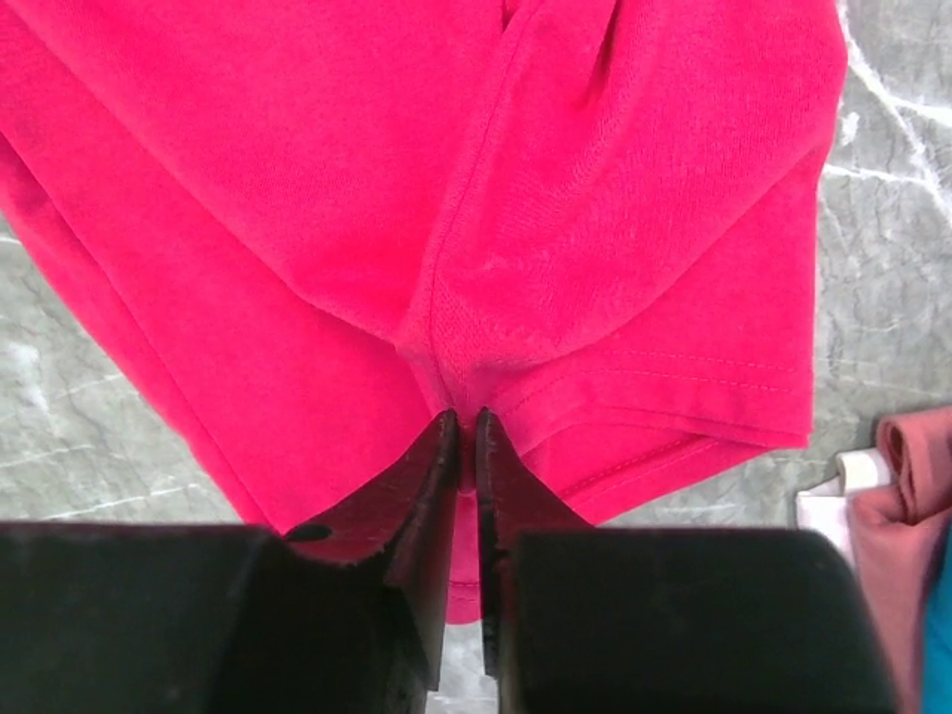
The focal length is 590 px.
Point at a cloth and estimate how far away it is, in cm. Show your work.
Pixel: (335, 222)
Endpoints: (39, 265), (814, 265)
Apparent size = 814 - 39 = 775 px
Actual size: about 21.8 cm
Distance = focal length * actual size / apparent size = 590 * 21.8 / 775 = 16.6 cm
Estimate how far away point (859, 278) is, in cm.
18.7
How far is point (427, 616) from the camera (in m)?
0.099
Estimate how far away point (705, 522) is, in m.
0.216
